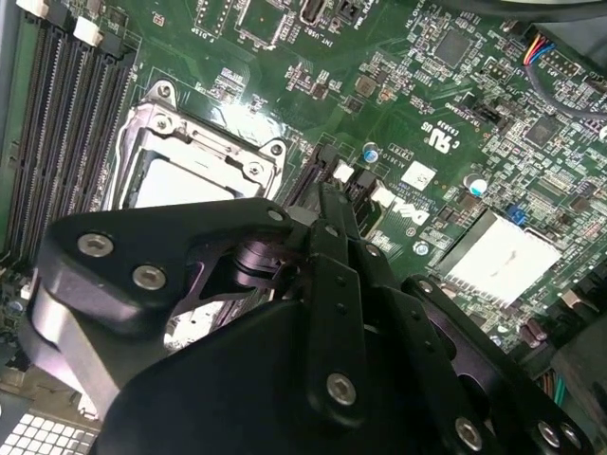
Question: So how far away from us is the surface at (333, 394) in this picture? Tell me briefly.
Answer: The depth is 6.3 cm.

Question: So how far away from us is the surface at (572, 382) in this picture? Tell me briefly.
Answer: The depth is 19.0 cm.

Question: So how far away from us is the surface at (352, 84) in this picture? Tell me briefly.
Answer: The depth is 16.3 cm.

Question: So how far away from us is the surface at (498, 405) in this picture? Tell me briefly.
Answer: The depth is 9.3 cm.

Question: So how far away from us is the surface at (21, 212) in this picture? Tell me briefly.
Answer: The depth is 19.8 cm.

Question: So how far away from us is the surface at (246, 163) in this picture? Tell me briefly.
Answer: The depth is 17.7 cm.

